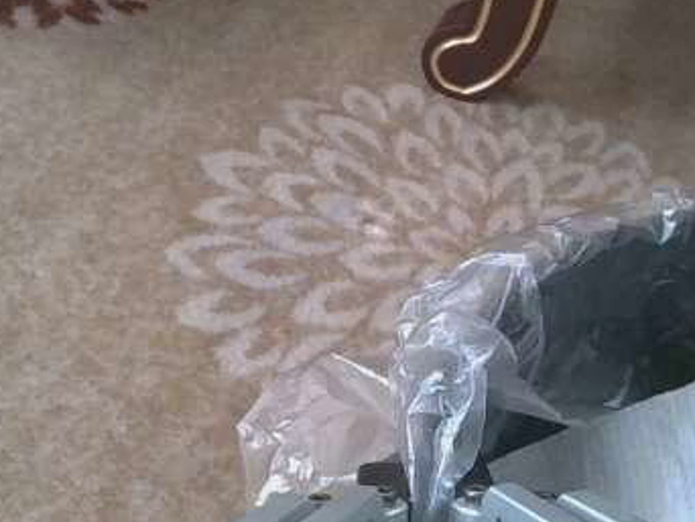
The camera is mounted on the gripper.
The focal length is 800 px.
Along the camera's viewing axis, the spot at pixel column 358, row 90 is 67.8 cm out.
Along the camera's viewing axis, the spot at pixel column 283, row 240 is 55.2 cm out.
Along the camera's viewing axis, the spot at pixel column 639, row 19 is 83.6 cm out.
